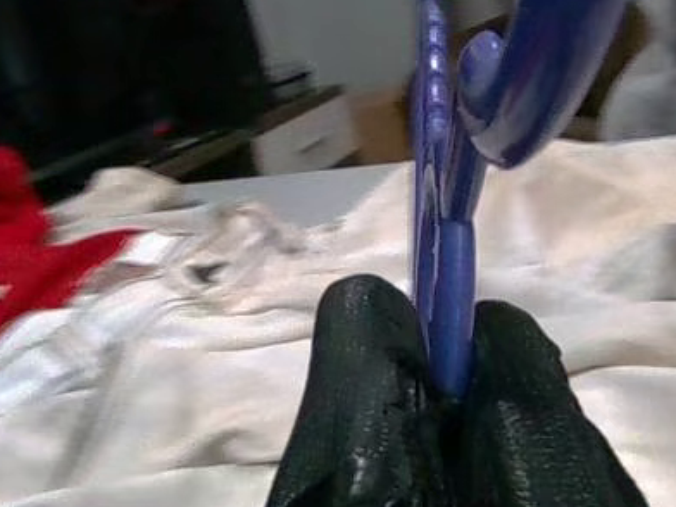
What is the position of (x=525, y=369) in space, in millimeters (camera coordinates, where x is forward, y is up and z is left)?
(75, -13, -21)

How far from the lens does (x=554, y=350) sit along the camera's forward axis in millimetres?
83

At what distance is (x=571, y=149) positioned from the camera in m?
0.483

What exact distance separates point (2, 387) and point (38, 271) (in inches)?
3.99

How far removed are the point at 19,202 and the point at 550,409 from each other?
633 mm

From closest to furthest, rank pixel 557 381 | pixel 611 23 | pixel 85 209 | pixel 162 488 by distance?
pixel 611 23, pixel 557 381, pixel 162 488, pixel 85 209

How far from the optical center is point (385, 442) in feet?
0.206

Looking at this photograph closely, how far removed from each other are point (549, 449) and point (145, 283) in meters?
0.337

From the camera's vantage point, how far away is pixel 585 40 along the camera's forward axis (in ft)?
0.168

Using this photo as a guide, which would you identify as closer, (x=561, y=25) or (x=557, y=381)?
(x=561, y=25)

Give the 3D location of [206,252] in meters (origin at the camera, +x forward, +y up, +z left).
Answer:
(0.422, 0.000, 0.078)

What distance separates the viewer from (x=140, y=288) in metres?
0.370

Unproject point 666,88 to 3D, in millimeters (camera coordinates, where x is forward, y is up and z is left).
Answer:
(1095, 265, -531)

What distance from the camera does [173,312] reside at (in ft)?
1.148

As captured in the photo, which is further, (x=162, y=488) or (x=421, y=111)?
(x=162, y=488)

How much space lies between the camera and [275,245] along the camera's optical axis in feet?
1.448

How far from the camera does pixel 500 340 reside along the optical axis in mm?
82

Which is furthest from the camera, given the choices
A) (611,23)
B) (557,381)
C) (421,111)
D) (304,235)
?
(304,235)

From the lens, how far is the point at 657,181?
1.479ft

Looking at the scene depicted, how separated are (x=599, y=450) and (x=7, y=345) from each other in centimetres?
31.4

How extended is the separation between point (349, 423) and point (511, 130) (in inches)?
1.20

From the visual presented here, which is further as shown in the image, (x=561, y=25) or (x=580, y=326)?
(x=580, y=326)

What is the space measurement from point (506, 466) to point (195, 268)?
0.355 metres
